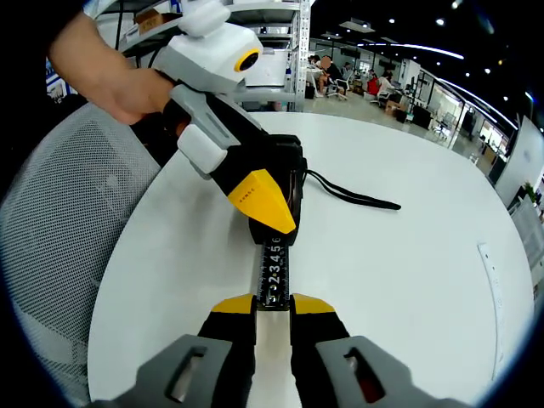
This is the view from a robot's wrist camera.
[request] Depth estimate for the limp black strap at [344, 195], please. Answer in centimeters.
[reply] That's 22.5 cm.
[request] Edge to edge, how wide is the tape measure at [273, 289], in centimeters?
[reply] Around 2.1 cm, I'd say.
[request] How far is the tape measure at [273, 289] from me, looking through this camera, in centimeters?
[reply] It's about 11.9 cm away.
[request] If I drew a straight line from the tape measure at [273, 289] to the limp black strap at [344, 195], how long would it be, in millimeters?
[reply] Roughly 160 mm.
